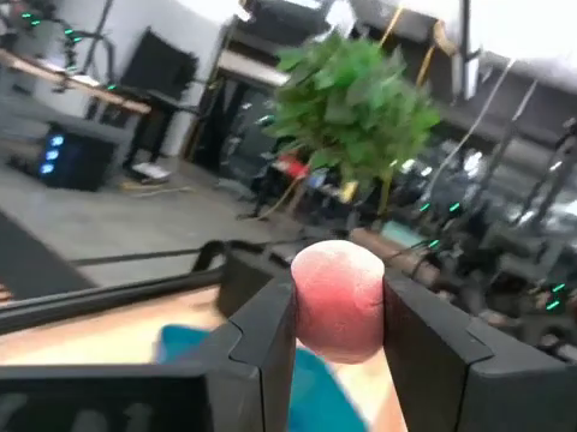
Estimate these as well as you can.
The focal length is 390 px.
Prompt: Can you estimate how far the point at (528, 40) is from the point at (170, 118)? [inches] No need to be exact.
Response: roughly 147 inches

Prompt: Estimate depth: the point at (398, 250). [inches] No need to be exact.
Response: Maybe 87 inches.

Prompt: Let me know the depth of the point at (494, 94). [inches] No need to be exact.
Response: Roughly 159 inches.

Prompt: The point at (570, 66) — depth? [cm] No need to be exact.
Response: Roughly 377 centimetres from the viewpoint.

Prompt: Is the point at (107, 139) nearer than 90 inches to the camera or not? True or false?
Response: False

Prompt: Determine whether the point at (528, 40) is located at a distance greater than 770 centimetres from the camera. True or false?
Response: False

